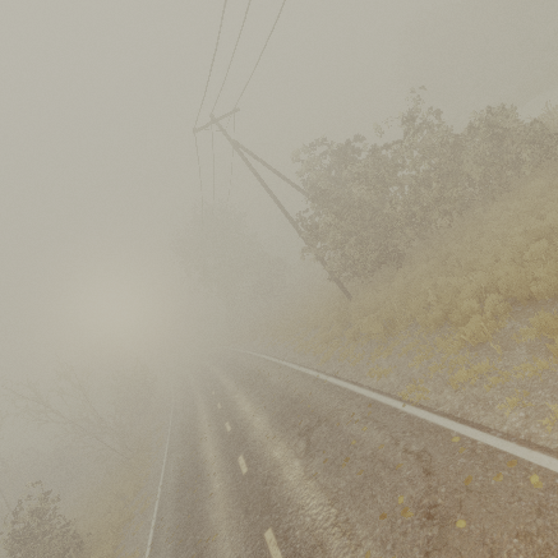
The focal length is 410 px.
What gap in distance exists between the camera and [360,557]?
6239 millimetres

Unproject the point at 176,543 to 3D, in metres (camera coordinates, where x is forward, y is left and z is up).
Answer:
(11.90, 2.70, -7.05)

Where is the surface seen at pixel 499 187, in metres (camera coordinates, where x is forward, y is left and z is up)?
(15.79, -8.98, 3.75)

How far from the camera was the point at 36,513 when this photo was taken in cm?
1802

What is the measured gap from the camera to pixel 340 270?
69.1ft

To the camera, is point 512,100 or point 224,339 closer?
point 512,100

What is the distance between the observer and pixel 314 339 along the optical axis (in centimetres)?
2037

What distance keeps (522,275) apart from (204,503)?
420 inches

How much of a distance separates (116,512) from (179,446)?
368cm

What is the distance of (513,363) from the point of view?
751 cm

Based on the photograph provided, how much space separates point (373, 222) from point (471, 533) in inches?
589

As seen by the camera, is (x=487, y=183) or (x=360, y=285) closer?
(x=487, y=183)

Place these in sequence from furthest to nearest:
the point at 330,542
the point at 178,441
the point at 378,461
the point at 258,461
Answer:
the point at 178,441 > the point at 258,461 > the point at 378,461 > the point at 330,542

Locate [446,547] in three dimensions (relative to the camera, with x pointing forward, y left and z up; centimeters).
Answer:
(530, -211, -332)

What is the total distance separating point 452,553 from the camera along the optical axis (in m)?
5.16

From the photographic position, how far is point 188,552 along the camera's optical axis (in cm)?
1085

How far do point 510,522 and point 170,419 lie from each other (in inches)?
1203

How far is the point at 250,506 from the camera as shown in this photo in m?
10.2

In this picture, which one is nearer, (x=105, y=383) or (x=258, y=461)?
(x=258, y=461)

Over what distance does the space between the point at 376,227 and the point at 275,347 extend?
11.0m

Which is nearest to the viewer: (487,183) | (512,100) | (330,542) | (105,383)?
(330,542)

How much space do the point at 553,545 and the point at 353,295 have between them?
53.5ft
